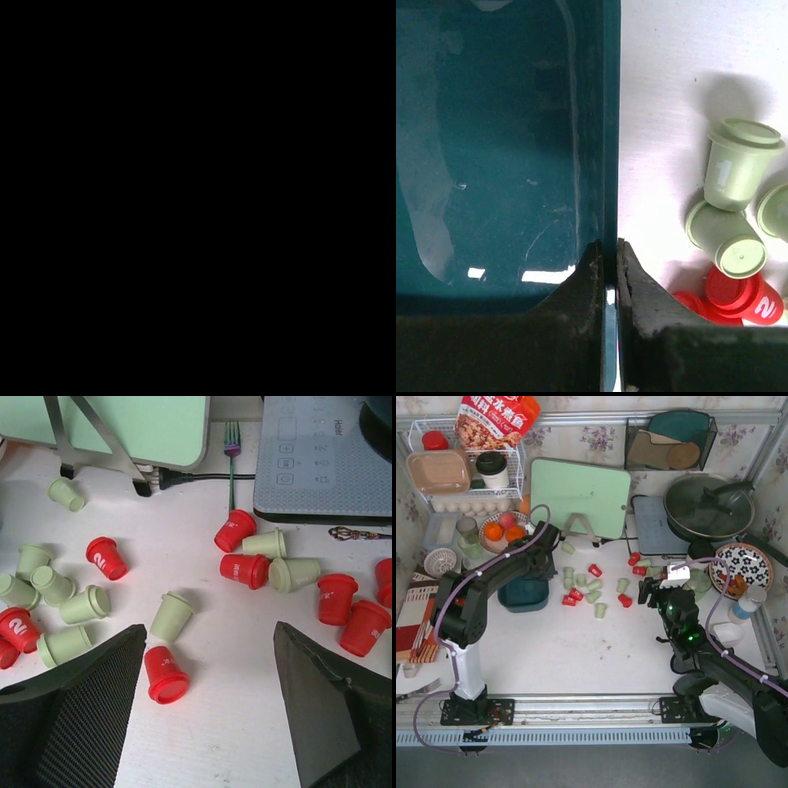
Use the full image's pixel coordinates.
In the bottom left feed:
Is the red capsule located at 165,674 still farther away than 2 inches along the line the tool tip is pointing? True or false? False.
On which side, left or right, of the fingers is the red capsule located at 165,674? Left.
